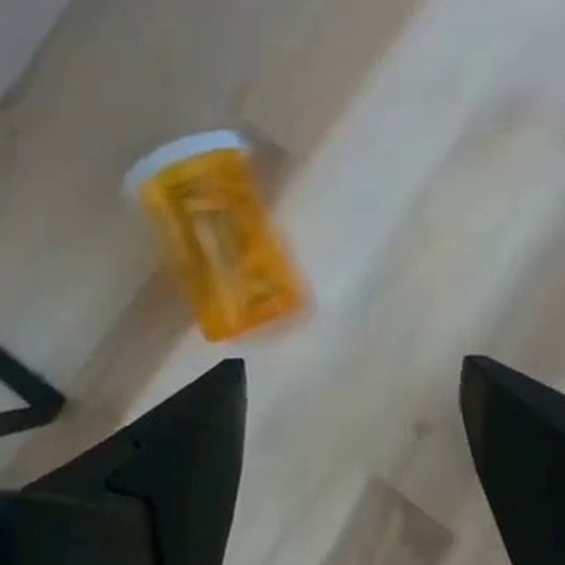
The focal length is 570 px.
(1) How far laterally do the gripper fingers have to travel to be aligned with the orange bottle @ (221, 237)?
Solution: With respect to the gripper tips, the lateral displacement of the orange bottle @ (221, 237) is 41 mm left.
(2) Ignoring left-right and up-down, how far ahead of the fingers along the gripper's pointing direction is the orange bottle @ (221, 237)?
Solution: The fingertips would draw even with the orange bottle @ (221, 237) after a forward move of 116 mm.
